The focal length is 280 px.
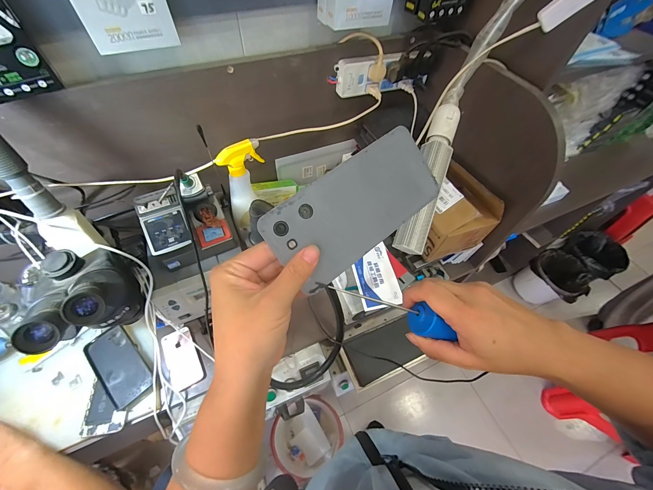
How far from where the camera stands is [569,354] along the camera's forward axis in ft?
0.722

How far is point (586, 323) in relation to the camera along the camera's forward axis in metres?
1.448

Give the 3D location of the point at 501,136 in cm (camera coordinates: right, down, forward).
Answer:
(34.6, -21.4, 54.5)

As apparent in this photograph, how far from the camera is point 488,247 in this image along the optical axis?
68.3 cm

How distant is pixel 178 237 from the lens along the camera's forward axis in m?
0.497

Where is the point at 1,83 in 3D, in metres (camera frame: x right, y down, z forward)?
(-0.428, -0.212, 0.363)

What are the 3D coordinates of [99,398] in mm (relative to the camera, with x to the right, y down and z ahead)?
(-431, 290, 522)

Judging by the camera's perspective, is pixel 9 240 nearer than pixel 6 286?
Yes

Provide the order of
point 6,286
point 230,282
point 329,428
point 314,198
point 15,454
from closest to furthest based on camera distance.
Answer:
point 230,282 < point 314,198 < point 15,454 < point 6,286 < point 329,428

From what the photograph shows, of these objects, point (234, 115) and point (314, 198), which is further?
point (234, 115)

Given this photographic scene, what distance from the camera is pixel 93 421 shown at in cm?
50.5

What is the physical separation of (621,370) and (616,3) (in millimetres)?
705

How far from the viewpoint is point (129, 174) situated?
558 millimetres

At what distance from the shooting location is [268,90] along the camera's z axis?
0.552 m

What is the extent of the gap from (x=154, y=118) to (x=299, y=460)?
48.63 inches

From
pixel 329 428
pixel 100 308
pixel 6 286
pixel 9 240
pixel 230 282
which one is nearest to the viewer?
pixel 230 282

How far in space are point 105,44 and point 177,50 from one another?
0.114m

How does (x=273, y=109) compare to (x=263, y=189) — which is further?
(x=263, y=189)

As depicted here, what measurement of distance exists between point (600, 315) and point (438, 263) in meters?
1.366

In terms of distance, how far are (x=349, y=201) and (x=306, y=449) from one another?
1.198m

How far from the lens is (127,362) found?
1.831 feet

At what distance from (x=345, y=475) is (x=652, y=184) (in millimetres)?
1746

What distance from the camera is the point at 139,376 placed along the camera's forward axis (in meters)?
0.549
